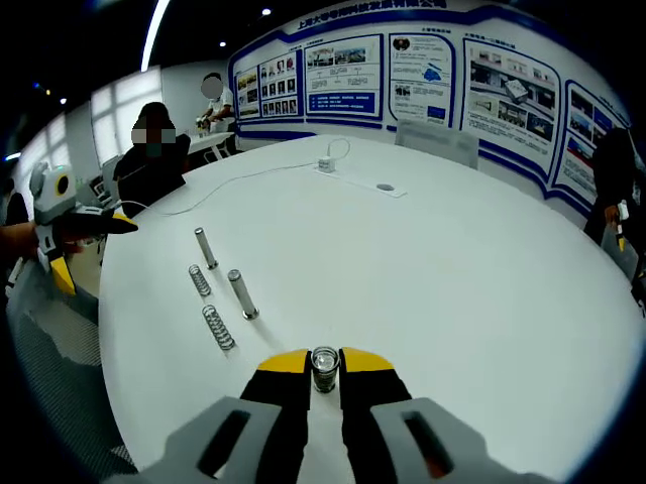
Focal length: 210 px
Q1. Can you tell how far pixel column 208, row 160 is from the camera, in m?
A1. 1.96

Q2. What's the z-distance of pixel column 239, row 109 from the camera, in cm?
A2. 345

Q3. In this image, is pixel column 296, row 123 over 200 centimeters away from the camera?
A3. yes

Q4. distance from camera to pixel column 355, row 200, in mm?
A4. 397

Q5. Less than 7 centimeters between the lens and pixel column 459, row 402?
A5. no

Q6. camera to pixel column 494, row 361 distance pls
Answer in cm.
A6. 14

